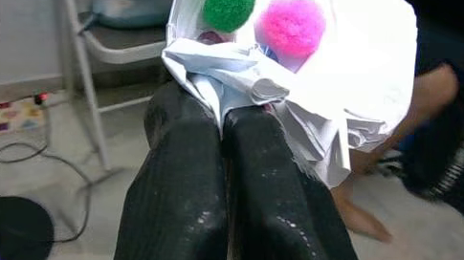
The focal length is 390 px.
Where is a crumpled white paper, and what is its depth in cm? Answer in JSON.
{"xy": [328, 52], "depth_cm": 11.6}
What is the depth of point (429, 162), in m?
1.03
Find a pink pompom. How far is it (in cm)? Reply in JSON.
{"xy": [292, 26], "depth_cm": 11.0}
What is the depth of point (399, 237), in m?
0.97
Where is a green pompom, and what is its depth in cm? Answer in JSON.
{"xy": [230, 2], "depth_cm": 10.6}
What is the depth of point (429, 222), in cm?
101.0
